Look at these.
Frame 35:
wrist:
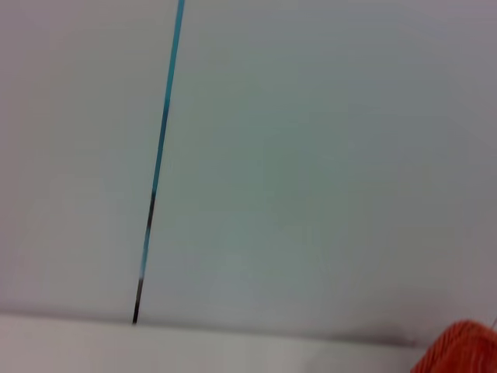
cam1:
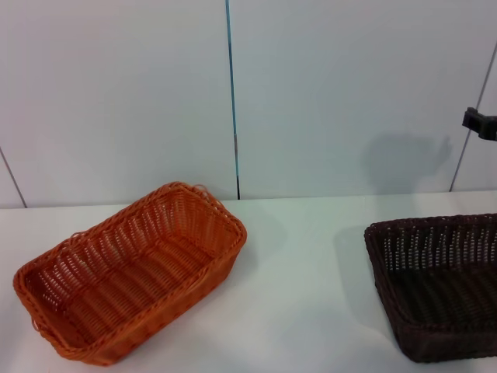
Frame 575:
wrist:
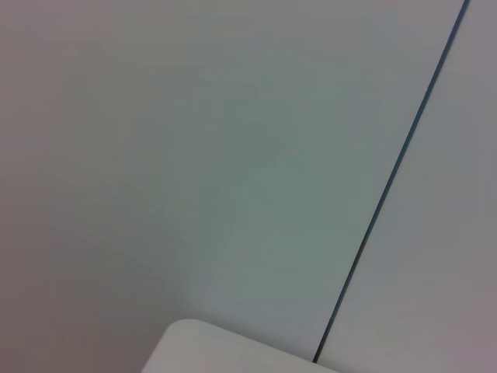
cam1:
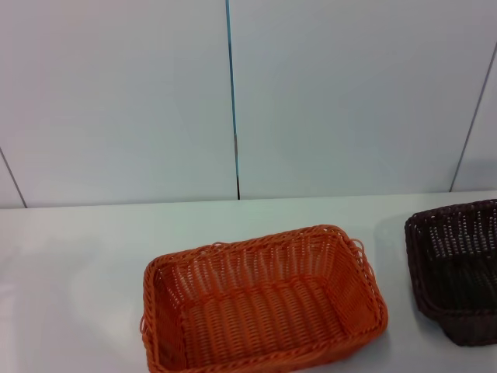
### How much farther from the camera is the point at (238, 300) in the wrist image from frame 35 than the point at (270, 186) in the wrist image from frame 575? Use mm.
74 millimeters

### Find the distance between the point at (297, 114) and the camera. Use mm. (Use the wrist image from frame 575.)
407 millimeters

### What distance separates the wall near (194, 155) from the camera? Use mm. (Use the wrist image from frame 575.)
429 millimeters

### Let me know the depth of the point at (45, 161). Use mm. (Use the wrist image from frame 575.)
450 millimeters

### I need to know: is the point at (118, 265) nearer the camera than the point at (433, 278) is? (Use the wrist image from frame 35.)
yep

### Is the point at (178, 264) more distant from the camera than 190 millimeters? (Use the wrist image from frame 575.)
yep

